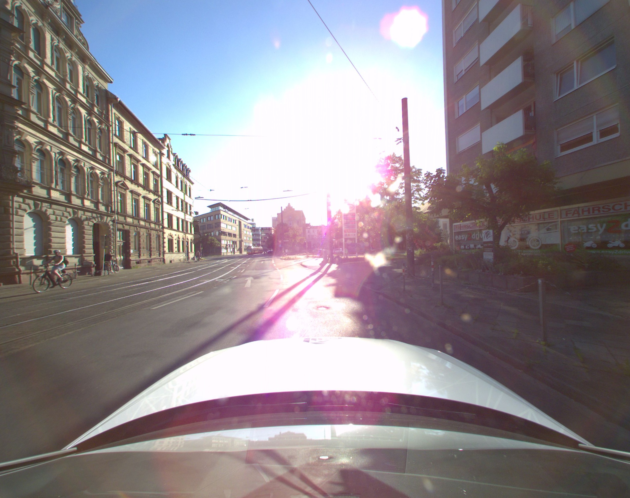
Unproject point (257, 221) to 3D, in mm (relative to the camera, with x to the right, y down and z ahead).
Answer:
(-7735, -3219, 29531)

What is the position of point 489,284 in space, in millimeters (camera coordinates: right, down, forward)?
(5598, 1195, 7773)

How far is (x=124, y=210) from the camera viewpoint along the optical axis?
23231 millimetres

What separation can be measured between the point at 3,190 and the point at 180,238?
94.7 feet

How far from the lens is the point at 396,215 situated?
36.2 m

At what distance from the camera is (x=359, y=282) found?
36.3 feet

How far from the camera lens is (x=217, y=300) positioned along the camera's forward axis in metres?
7.59

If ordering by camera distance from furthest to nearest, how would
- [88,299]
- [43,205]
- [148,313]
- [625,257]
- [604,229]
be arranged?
[43,205] → [604,229] → [625,257] → [88,299] → [148,313]

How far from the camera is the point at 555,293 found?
6.30 m

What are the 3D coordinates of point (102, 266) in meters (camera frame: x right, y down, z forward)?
(-18.98, 1.60, 20.62)

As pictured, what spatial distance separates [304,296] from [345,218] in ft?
73.9

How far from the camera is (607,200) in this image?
32.3 ft

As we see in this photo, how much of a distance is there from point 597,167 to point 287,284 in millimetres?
13104

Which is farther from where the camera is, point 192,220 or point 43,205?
point 192,220

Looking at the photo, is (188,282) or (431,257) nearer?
(431,257)

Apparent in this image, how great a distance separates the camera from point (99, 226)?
20.5 metres

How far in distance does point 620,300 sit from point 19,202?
24.9 meters

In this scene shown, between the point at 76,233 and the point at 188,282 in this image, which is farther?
the point at 76,233

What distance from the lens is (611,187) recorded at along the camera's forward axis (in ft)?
31.7

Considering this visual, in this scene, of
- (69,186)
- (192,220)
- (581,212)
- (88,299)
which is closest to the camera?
(88,299)

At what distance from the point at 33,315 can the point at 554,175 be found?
61.4 ft

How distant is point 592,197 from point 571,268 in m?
5.66

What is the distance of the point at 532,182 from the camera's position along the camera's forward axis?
8.61 metres
